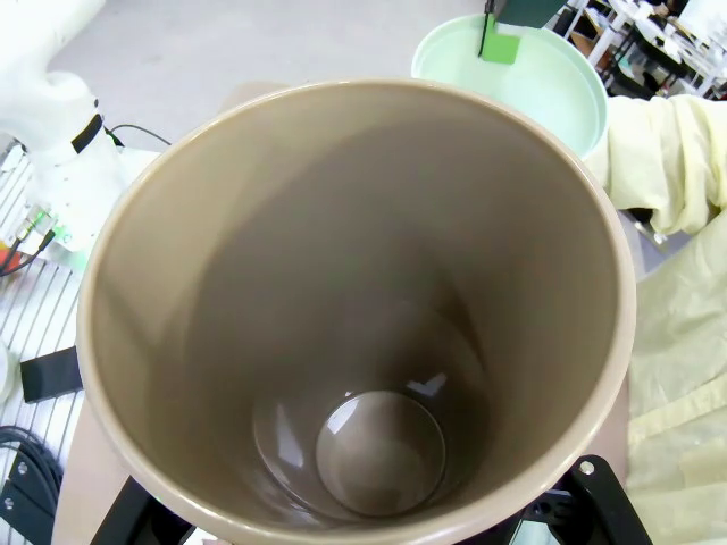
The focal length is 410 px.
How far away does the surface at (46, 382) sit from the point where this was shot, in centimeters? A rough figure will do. It's 42 centimeters away.
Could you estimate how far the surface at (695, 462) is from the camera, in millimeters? Somewhere near 300 millimeters.
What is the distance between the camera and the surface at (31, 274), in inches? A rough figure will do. The camera is 19 inches from the surface at (31, 274).
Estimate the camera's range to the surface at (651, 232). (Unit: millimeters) About 1881 millimeters.
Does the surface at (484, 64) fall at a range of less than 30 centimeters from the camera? yes
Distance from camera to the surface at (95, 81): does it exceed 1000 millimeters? yes
